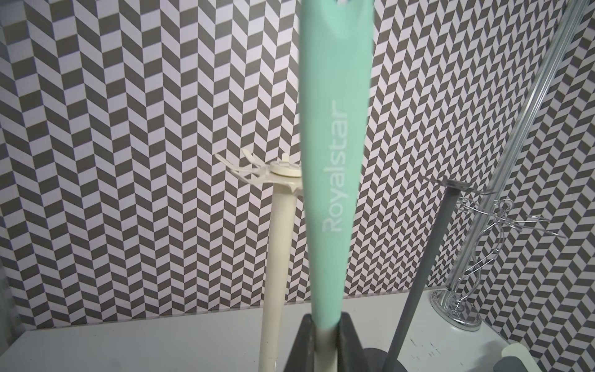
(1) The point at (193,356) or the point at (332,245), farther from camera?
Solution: the point at (193,356)
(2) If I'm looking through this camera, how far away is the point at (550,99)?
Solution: 60.7 centimeters
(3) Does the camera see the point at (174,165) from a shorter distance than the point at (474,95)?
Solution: yes
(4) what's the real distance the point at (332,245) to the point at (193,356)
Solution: 50.5 centimeters
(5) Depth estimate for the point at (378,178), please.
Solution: 54.4 centimeters
